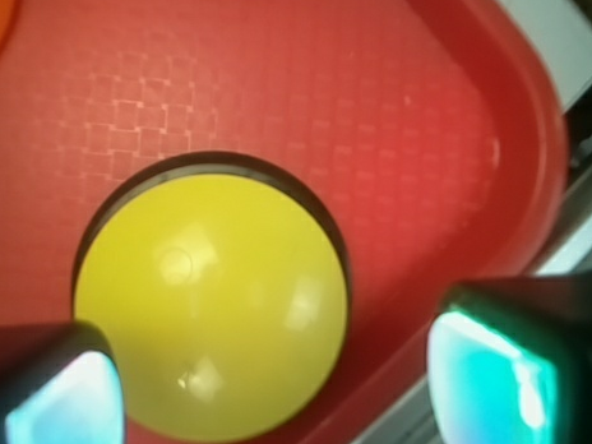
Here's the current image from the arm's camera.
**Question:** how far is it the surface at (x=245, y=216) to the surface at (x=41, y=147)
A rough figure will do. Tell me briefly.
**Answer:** I get 8 cm.

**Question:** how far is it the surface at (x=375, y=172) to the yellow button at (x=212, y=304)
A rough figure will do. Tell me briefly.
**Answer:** I get 7 cm.

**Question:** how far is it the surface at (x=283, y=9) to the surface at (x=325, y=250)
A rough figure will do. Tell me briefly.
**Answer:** I get 9 cm.

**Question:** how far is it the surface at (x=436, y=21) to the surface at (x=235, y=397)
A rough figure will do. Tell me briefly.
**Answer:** I get 14 cm.

